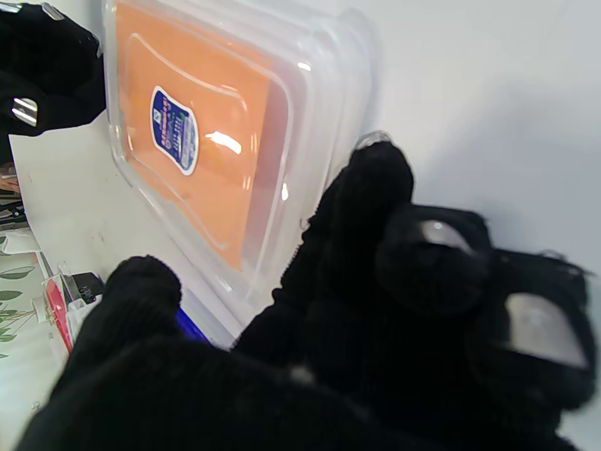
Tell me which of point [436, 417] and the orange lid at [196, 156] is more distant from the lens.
the orange lid at [196, 156]
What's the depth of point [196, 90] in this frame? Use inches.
around 6.9 in
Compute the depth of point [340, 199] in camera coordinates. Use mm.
around 82 mm
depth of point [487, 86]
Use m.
around 0.090 m
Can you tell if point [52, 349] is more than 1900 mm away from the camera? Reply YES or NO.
NO
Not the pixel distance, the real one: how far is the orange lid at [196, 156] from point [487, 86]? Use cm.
around 15.0 cm
